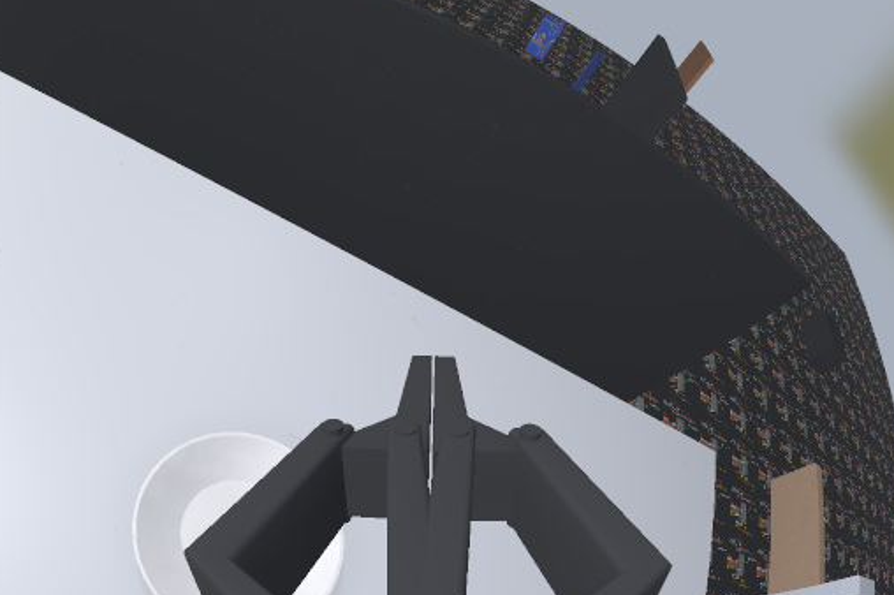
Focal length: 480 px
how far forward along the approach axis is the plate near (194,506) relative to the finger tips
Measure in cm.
13.3 cm
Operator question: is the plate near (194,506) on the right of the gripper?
No
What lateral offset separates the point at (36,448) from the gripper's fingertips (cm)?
33.3 cm left
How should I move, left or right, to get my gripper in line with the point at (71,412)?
Left
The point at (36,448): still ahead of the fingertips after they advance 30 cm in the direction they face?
No
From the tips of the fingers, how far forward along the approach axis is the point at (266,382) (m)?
0.242 m
